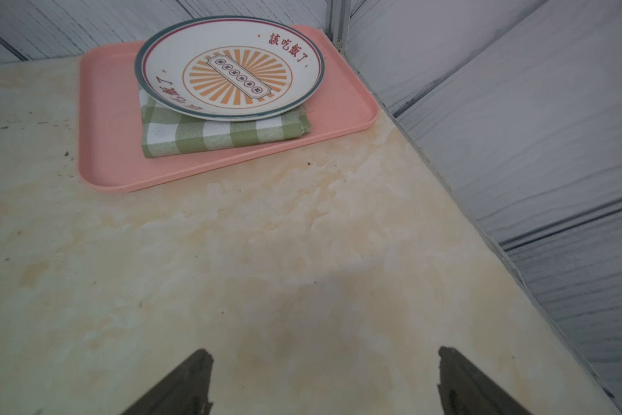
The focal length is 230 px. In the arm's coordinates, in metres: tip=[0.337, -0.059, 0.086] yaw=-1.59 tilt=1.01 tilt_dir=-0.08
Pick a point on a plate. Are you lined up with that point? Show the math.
Plate: pixel (230, 66)
Spot straight below the gripper: (318, 356)
Gap right in the picture ≈ -0.111 m
Gap up in the picture ≈ 0.274 m
Picture right, in the arm's axes = (cos(yaw), sin(yaw)) = (cos(-1.59), sin(-1.59)) = (-0.019, -1.000)
Picture up, in the arm's axes = (-sin(yaw), cos(yaw)) = (1.000, -0.019)
Move = gap right × picture right + gap up × picture up = -0.111 × (-0.019, -1.000) + 0.274 × (1.000, -0.019) = (0.276, 0.106) m
Goal = tip + move = (0.337, -0.059) + (0.276, 0.106) = (0.613, 0.047) m
Distance to move = √(0.276² + 0.106²) = 0.296 m
Lined up (within 0.02 m)? 0.296 ≥ 0.02, so no
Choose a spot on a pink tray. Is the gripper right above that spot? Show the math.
Pink tray: pixel (107, 151)
Spot straight below the gripper: (318, 356)
Gap right in the picture ≈ -0.206 m
Gap up in the picture ≈ 0.157 m
Picture right, in the arm's axes = (cos(yaw), sin(yaw)) = (cos(-1.59), sin(-1.59)) = (-0.019, -1.000)
Picture up, in the arm's axes = (-sin(yaw), cos(yaw)) = (1.000, -0.019)
Move = gap right × picture right + gap up × picture up = -0.206 × (-0.019, -1.000) + 0.157 × (1.000, -0.019) = (0.161, 0.203) m
Goal = tip + move = (0.337, -0.059) + (0.161, 0.203) = (0.498, 0.144) m
Distance to move = √(0.161² + 0.203²) = 0.259 m
Lined up (within 0.02 m)? 0.259 ≥ 0.02, so no
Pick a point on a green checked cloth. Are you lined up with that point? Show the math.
Green checked cloth: pixel (215, 132)
Spot straight below the gripper: (318, 356)
Gap right in the picture ≈ -0.103 m
Gap up in the picture ≈ 0.170 m
Picture right, in the arm's axes = (cos(yaw), sin(yaw)) = (cos(-1.59), sin(-1.59)) = (-0.019, -1.000)
Picture up, in the arm's axes = (-sin(yaw), cos(yaw)) = (1.000, -0.019)
Move = gap right × picture right + gap up × picture up = -0.103 × (-0.019, -1.000) + 0.170 × (1.000, -0.019) = (0.172, 0.100) m
Goal = tip + move = (0.337, -0.059) + (0.172, 0.100) = (0.509, 0.041) m
Distance to move = √(0.172² + 0.100²) = 0.199 m
Lined up (within 0.02 m)? 0.199 ≥ 0.02, so no
